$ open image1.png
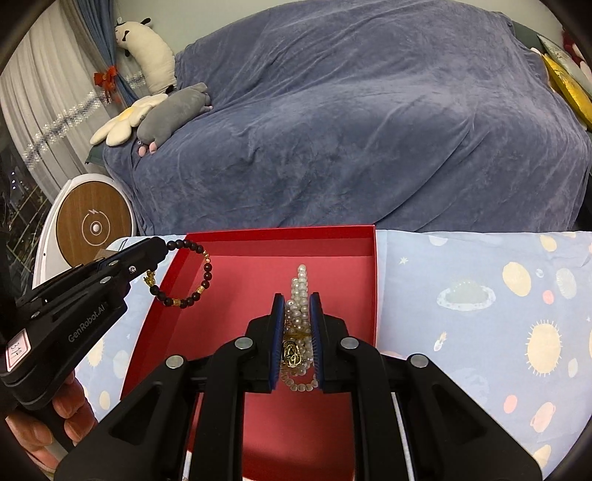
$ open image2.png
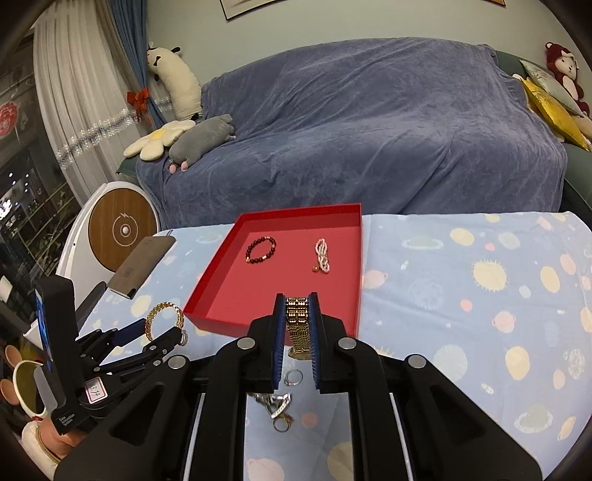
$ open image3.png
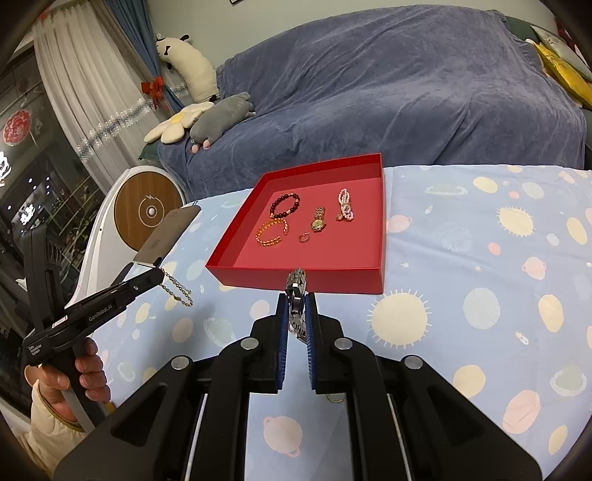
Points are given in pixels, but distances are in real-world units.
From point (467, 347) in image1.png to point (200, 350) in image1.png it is 28 cm.
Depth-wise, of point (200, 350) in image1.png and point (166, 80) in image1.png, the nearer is point (200, 350) in image1.png.
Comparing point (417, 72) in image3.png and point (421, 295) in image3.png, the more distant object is point (417, 72) in image3.png.
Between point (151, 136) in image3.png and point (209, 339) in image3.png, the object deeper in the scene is point (151, 136) in image3.png.
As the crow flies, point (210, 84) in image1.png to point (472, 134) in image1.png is 127 cm.
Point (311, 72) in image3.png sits 97 cm from the camera.
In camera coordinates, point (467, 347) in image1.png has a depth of 15 cm.
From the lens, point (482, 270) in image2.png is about 26 cm away.
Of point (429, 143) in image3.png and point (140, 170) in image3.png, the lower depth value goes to point (429, 143) in image3.png.
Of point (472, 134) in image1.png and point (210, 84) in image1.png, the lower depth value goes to point (472, 134) in image1.png.
